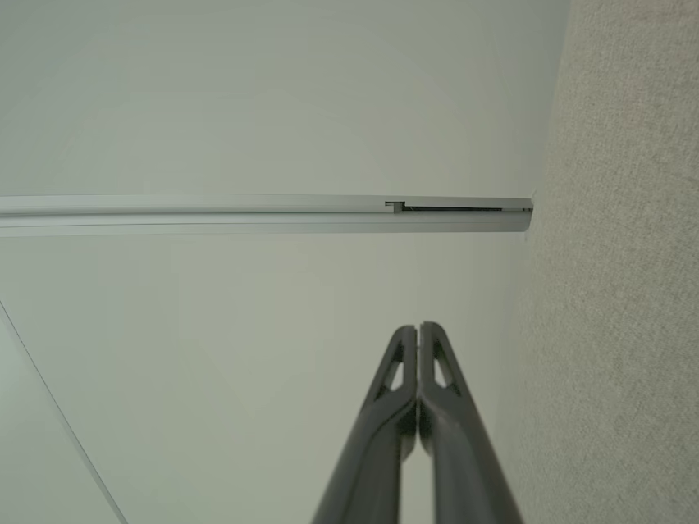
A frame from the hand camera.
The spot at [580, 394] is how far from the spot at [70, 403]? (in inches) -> 33.9 in
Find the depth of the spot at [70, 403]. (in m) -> 0.781 m
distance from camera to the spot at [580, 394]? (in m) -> 0.252 m
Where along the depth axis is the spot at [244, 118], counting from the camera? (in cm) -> 56.7 cm
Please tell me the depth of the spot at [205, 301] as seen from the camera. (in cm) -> 66.8 cm
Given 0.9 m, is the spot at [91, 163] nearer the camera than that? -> Yes
